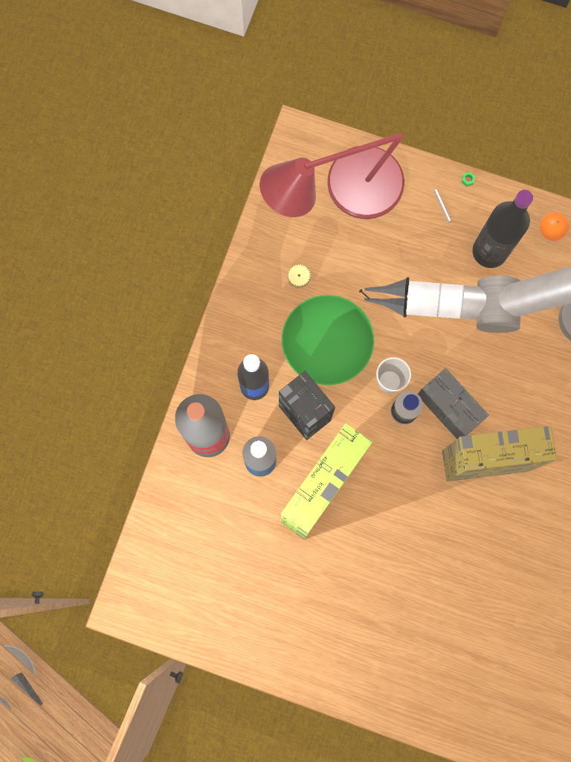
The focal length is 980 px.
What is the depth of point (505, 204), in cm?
187.9
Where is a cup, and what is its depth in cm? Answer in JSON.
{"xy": [392, 375], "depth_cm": 203.0}
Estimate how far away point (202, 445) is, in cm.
181.6
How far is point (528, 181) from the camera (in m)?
3.036
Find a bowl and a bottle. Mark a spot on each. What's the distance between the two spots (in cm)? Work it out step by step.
Bowl: at (328, 339), depth: about 204.4 cm
Bottle: at (407, 408), depth: about 190.7 cm
Difference across the image: about 20.1 cm
Depth difference = 204.4 - 190.7 = 13.7 cm
Straight-line distance = sqrt(difference across the image^2 + depth difference^2) = sqrt(20.1^2 + 13.7^2) = 24.3 cm
